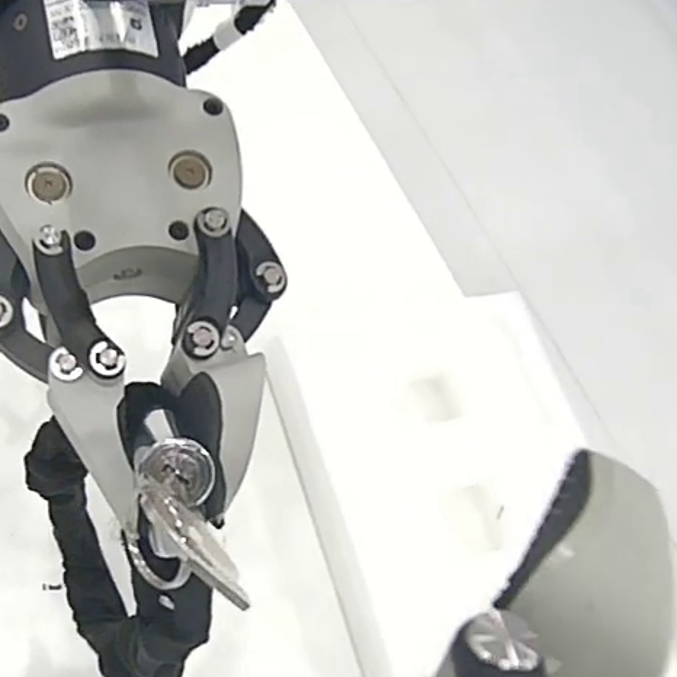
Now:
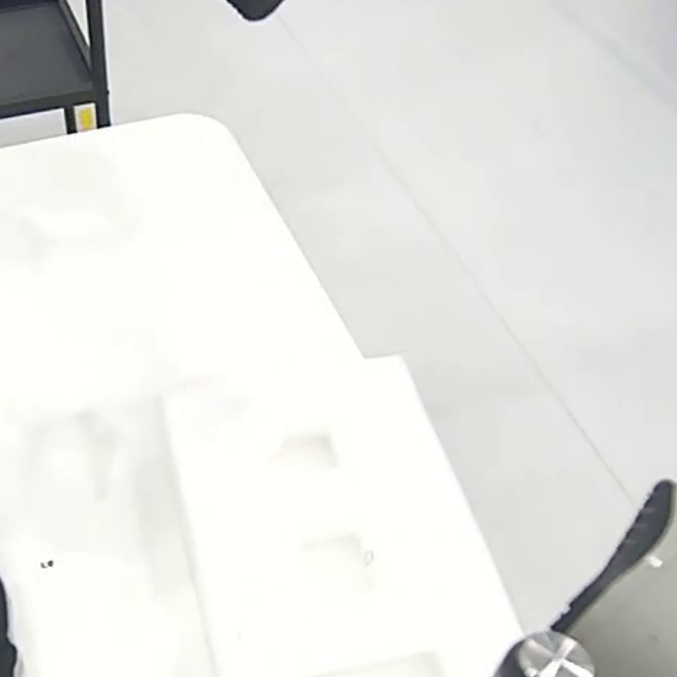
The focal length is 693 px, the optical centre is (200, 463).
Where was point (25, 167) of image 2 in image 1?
hidden
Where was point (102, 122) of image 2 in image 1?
out of view
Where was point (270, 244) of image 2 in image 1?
[350, 153]
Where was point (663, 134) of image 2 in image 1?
[629, 30]
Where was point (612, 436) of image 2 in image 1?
[577, 344]
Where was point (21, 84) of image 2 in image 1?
out of view
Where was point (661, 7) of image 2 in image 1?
out of view
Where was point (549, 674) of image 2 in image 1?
on the gripper
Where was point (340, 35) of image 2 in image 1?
out of view
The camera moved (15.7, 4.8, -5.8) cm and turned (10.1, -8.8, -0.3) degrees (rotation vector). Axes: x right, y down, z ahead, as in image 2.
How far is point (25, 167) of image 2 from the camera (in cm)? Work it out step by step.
In image 1: hidden, so can't triangulate
Estimated depth ≈ 71.3 cm
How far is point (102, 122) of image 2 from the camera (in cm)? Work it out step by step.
In image 1: out of view, so can't triangulate
Estimated depth ≈ 116.8 cm
